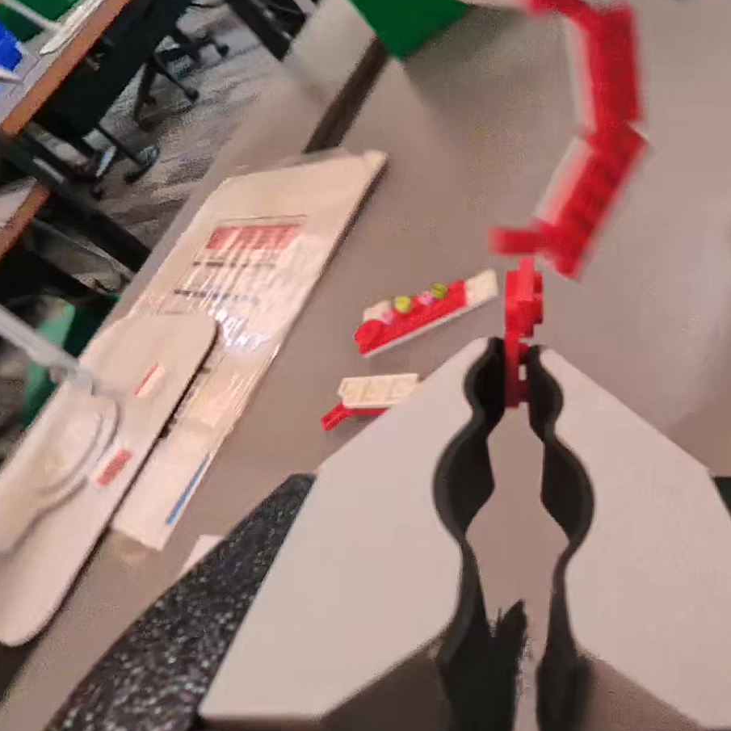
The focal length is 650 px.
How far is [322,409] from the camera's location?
0.35 meters

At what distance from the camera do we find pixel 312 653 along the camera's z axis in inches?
2.78

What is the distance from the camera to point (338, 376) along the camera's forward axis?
0.36 m

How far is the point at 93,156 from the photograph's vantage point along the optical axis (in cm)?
431.1

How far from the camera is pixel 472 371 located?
119 mm

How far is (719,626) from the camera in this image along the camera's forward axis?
0.06 meters

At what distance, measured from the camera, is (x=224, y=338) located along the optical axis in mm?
457

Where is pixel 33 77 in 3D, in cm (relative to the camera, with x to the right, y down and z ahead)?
(-67.0, -59.8, 165.2)

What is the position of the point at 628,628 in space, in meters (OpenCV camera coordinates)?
(0.029, 0.030, 0.066)

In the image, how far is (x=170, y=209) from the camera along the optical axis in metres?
3.29

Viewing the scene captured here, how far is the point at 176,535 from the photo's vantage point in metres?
0.37
